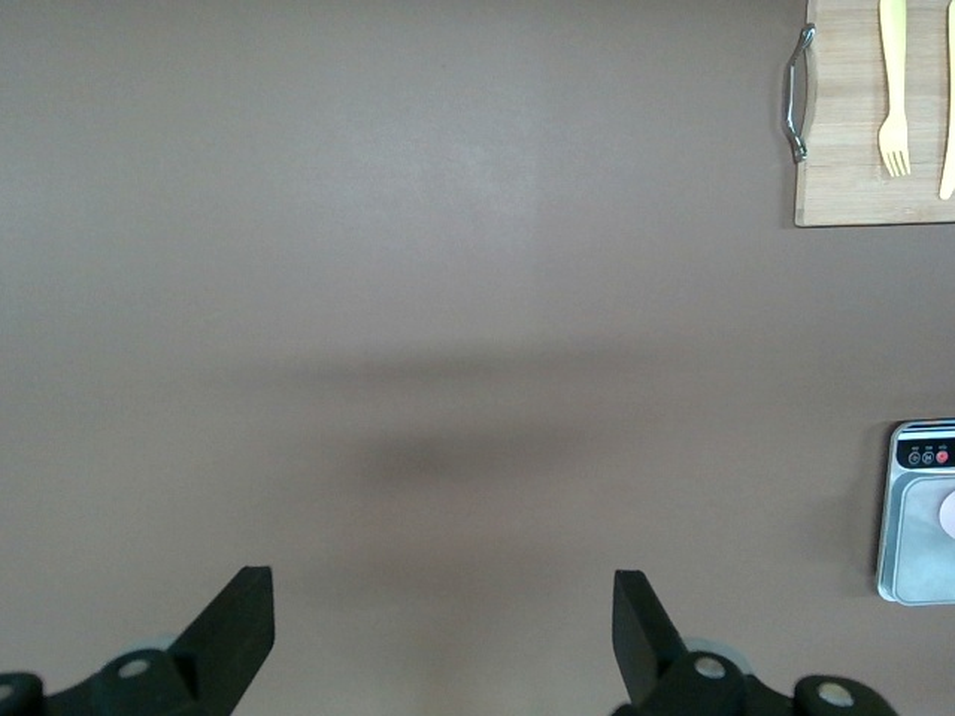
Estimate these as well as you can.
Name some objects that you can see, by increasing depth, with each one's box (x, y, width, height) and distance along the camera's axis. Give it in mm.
wooden fork: [879, 0, 31, 178], 536 mm
wooden tray: [795, 0, 160, 227], 548 mm
silver kitchen scale: [877, 419, 78, 187], 596 mm

